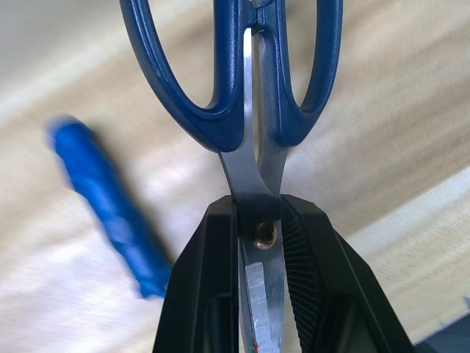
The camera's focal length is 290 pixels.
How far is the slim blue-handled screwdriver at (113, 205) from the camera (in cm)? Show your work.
True size ~ 1.6 cm
Endpoints: (97, 216), (129, 196)
Size in the image = sqrt((129 - 97)**2 + (216 - 196)**2) = 38 px
Depth = focal length * true size / size in the image = 290 * 1.6 / 38 = 12.2 cm
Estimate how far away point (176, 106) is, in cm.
7.5
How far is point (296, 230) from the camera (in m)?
0.079
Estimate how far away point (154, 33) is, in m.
0.069
